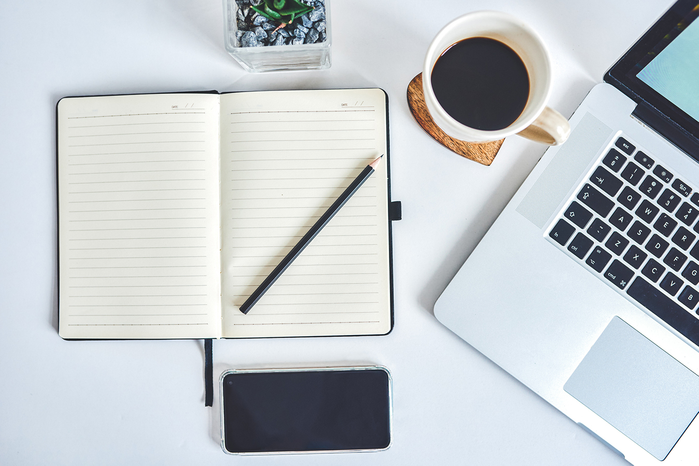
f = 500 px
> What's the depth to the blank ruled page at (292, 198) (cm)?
43.4
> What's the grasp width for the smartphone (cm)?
7.2
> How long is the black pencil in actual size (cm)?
17.8
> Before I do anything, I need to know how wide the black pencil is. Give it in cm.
0.7
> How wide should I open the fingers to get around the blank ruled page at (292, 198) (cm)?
14.3
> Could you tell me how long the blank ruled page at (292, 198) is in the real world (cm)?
21.0
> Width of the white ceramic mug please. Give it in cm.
9.4
